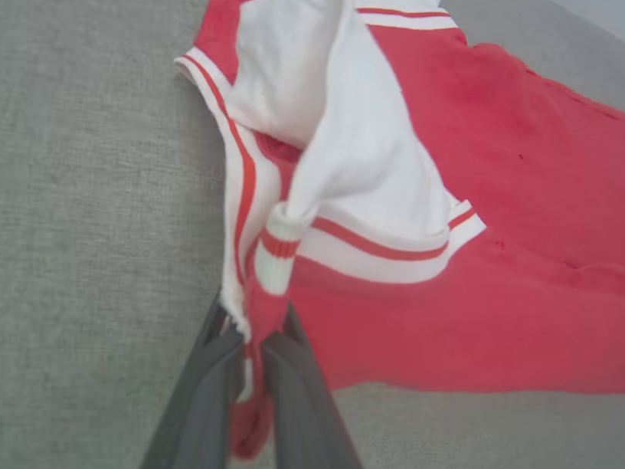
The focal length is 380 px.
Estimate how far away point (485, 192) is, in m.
0.235
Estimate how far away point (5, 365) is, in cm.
13.9
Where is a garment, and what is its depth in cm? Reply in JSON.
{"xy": [545, 304], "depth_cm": 22.0}
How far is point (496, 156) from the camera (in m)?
0.250
